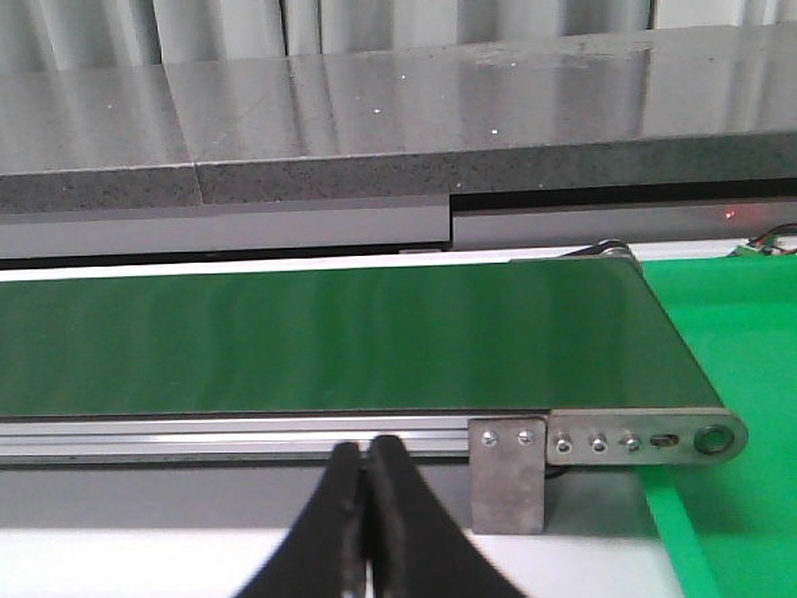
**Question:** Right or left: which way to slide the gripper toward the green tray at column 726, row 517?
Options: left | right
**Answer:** right

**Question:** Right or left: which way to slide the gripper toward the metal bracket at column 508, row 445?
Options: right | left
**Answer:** right

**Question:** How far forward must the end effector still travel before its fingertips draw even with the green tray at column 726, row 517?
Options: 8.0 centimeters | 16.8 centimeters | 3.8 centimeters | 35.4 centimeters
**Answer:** 16.8 centimeters

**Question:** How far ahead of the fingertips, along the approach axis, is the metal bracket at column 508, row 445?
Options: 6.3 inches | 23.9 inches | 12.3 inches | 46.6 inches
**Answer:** 6.3 inches

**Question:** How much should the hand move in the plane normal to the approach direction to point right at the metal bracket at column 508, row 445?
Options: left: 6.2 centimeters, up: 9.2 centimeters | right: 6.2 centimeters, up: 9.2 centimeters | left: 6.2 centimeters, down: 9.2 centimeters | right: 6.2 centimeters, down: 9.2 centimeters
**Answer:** right: 6.2 centimeters, down: 9.2 centimeters

